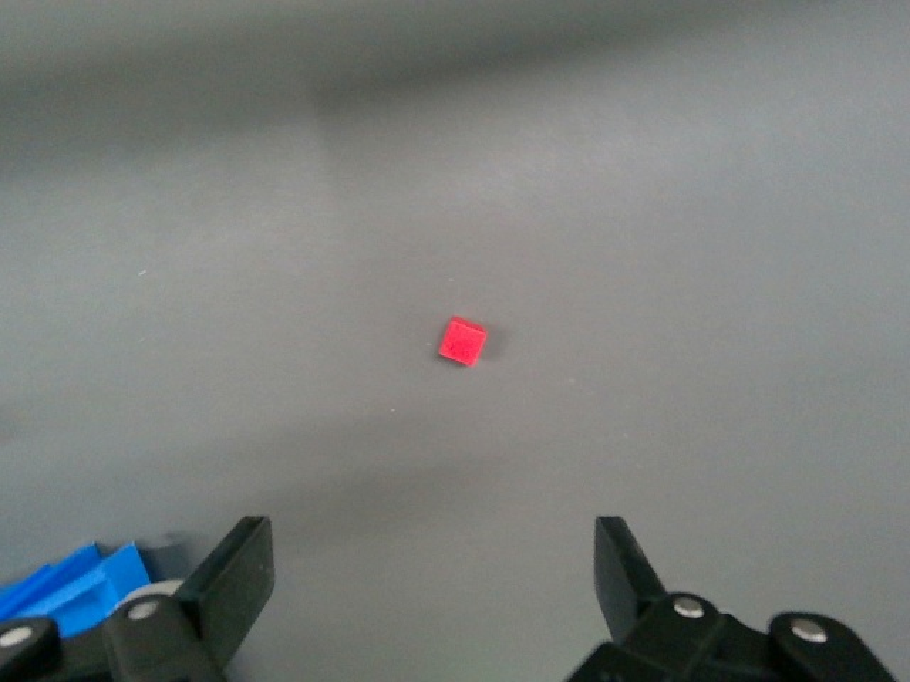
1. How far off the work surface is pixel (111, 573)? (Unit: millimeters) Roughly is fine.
71 mm.
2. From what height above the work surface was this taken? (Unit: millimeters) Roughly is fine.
561 mm.
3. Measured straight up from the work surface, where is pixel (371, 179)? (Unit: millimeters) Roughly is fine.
0 mm.
